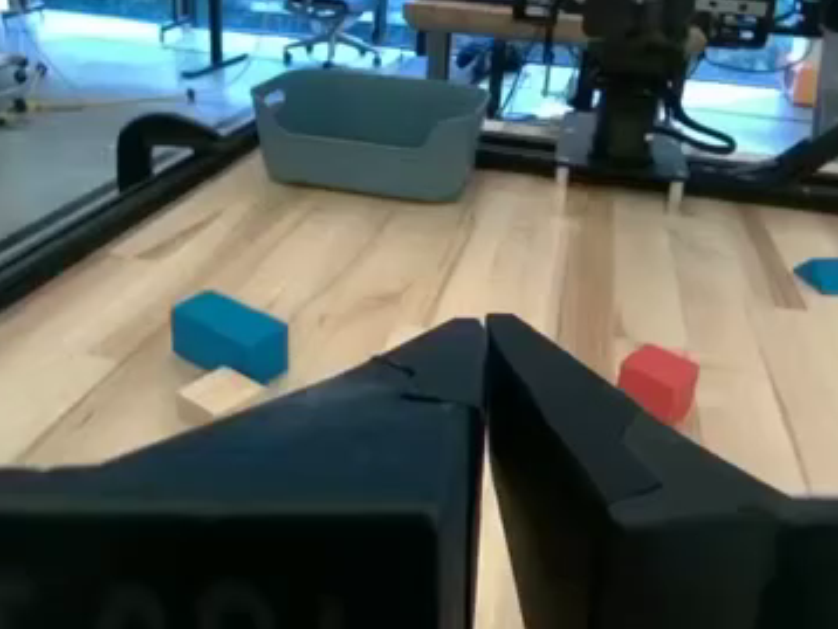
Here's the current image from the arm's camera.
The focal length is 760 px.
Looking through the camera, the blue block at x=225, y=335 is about 392 mm away.
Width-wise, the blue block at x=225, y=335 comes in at 36 mm.
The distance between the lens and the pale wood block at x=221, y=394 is 372 mm.
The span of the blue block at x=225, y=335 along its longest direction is 68 mm.
